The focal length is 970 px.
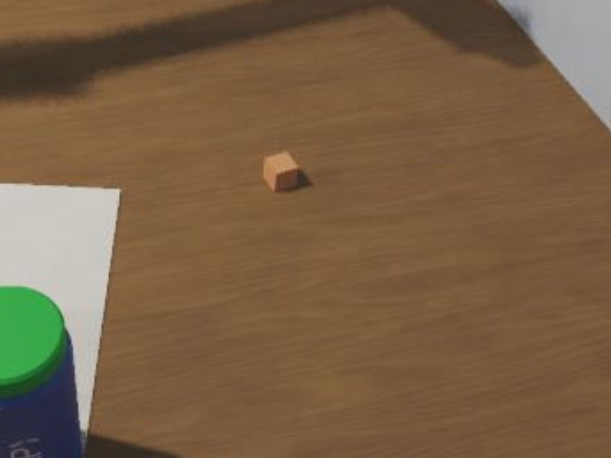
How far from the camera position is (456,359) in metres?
0.68

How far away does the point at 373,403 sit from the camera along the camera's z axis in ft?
2.11

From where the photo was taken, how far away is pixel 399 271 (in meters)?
0.72

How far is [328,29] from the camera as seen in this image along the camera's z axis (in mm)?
924
